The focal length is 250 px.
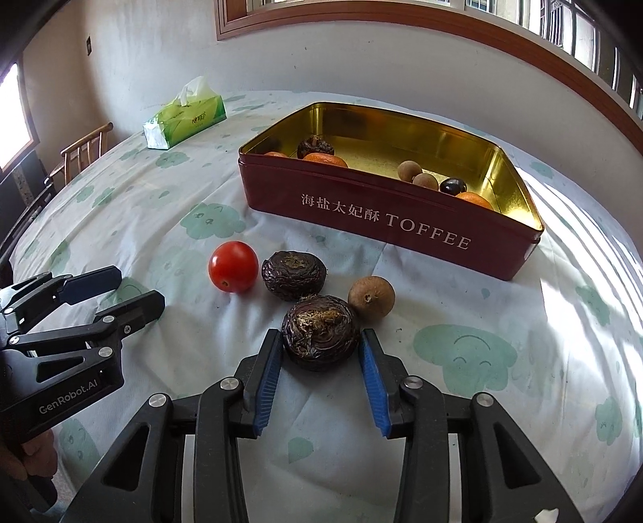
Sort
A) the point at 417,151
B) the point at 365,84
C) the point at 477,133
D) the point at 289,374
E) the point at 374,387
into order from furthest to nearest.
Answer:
1. the point at 365,84
2. the point at 477,133
3. the point at 417,151
4. the point at 289,374
5. the point at 374,387

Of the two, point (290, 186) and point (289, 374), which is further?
point (290, 186)

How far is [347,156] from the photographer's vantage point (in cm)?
25.7

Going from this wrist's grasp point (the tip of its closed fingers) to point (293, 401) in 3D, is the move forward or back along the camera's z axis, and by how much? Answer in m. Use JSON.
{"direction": "back", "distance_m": 0.021}

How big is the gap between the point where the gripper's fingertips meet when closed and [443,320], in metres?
0.073

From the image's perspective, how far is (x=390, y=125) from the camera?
0.255 meters

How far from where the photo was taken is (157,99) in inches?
33.79

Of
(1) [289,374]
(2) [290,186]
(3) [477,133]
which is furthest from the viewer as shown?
(3) [477,133]

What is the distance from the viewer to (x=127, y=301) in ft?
0.361

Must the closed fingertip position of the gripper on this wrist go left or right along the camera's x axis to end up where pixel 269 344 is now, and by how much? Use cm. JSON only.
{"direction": "left", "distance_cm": 2.3}

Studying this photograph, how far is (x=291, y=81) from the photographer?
1.943 feet

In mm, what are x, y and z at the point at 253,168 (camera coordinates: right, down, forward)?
(-50, -77, 166)

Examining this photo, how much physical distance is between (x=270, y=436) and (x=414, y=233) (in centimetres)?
14.8

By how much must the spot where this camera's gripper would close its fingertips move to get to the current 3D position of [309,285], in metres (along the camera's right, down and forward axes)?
(-0.007, -0.030, 0.002)

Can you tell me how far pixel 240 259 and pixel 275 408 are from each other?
0.268ft

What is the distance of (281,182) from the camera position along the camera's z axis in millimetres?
167

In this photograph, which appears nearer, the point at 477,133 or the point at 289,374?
the point at 289,374

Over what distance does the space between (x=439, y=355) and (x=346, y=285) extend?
0.229ft

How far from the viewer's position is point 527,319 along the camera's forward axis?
0.130 m

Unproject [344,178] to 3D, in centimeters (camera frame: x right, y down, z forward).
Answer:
(1.5, -6.0, 14.7)

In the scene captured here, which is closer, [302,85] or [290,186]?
[290,186]

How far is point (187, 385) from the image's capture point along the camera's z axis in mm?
110

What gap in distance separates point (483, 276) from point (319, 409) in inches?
5.66

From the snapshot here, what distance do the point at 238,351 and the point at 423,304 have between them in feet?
0.365

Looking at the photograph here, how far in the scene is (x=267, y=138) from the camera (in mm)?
197

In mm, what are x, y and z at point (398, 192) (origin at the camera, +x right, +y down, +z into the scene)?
(47, -49, 140)

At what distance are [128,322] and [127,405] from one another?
53 millimetres
